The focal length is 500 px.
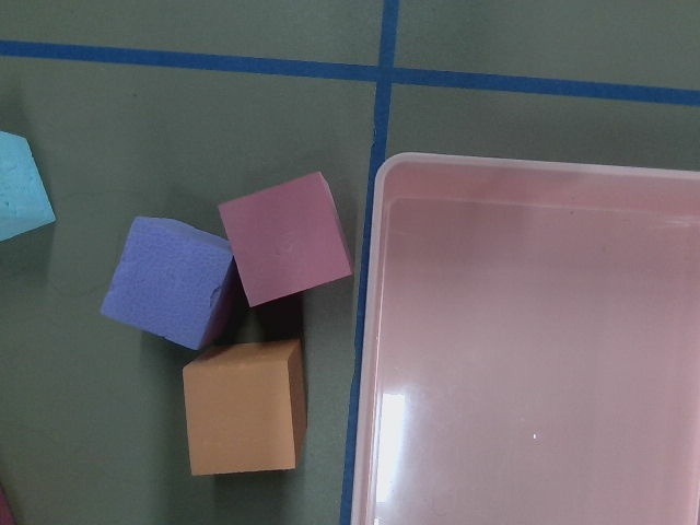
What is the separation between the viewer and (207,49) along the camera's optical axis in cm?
33.5

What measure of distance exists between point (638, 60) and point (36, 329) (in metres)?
0.44

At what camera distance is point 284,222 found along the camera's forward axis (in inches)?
10.89

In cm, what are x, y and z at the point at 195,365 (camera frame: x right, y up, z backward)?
(-8.8, -6.0, -28.7)

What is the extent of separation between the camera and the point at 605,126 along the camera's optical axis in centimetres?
33.2

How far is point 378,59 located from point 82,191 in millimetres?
218

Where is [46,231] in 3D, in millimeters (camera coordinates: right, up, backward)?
(-207, 20, -344)

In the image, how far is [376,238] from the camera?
246mm

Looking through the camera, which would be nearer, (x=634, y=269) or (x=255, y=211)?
(x=255, y=211)

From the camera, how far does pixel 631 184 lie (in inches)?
10.03

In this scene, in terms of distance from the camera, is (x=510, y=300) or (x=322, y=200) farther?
(x=510, y=300)

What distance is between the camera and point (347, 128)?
0.34 metres

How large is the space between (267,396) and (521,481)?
18.9 cm

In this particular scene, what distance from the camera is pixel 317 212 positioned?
276 millimetres

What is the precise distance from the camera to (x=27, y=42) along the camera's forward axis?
0.34m

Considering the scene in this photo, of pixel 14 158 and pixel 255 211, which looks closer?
pixel 255 211

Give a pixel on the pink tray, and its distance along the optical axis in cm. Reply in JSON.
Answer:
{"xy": [524, 339], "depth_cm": 33.9}

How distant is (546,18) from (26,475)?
472mm
